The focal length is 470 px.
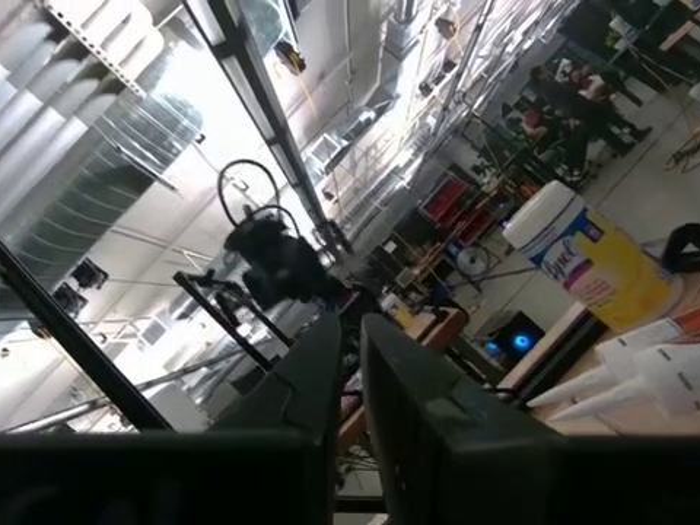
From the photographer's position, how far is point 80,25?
1814mm

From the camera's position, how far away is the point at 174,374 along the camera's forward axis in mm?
4748

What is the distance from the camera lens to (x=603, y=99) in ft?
14.963

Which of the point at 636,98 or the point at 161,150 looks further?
the point at 636,98

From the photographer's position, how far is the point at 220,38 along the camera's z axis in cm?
204.6

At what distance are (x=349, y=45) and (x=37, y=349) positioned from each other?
11.957ft

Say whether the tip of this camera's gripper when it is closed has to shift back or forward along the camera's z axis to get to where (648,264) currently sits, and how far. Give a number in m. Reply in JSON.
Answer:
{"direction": "forward", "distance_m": 0.533}

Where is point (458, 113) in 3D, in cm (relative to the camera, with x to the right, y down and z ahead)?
(117.6, -163.6, 528.5)

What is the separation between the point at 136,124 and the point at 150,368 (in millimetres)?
2917

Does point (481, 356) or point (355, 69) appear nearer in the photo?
point (481, 356)

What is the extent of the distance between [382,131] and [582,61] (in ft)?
6.556

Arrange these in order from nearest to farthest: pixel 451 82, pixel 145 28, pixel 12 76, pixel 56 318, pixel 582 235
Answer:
pixel 582 235
pixel 56 318
pixel 12 76
pixel 145 28
pixel 451 82

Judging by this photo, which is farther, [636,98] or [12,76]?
[636,98]

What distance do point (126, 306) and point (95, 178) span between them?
2131 mm

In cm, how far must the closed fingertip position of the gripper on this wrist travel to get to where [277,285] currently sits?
48.4

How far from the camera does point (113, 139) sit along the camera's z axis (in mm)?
2531

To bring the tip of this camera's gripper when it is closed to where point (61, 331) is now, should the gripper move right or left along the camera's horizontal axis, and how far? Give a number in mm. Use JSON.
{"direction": "left", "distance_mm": 511}

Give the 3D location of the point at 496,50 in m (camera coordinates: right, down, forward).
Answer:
(1.530, -2.232, 5.093)

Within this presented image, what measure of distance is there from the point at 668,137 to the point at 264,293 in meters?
4.721

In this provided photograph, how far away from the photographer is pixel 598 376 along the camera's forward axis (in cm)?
39.0

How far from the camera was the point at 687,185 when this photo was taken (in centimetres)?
344.9

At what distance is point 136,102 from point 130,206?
2.540 feet

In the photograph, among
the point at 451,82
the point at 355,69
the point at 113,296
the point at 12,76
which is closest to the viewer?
the point at 12,76

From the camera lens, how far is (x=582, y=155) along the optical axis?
491.7 cm

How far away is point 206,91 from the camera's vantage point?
291.5 centimetres

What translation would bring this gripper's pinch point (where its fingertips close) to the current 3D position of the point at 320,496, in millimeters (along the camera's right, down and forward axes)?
(-5, 9, -55)

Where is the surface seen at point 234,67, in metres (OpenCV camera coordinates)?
(-0.574, -0.959, 2.288)
